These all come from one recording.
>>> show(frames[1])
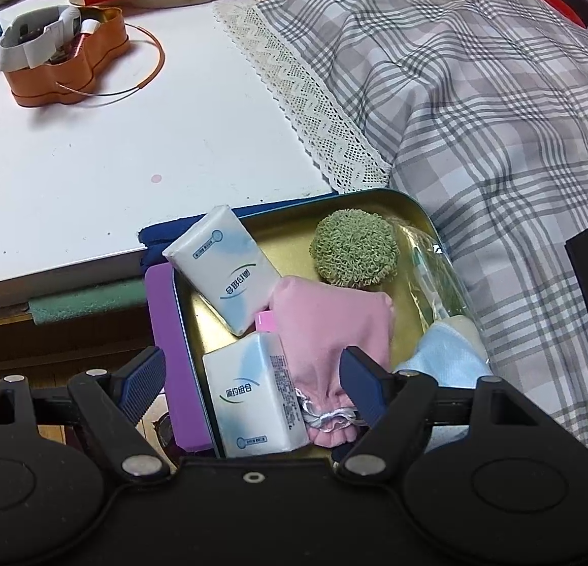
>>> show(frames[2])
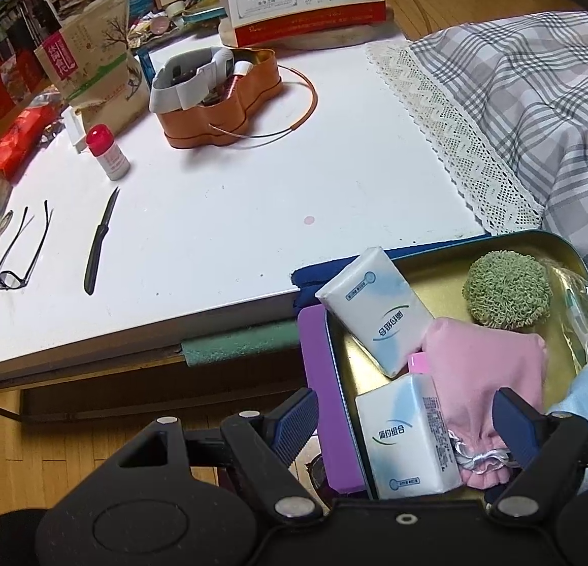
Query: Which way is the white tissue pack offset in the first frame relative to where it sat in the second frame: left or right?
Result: left
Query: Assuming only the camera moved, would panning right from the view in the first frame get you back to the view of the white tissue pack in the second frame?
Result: no
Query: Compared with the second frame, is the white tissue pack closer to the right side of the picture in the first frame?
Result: no
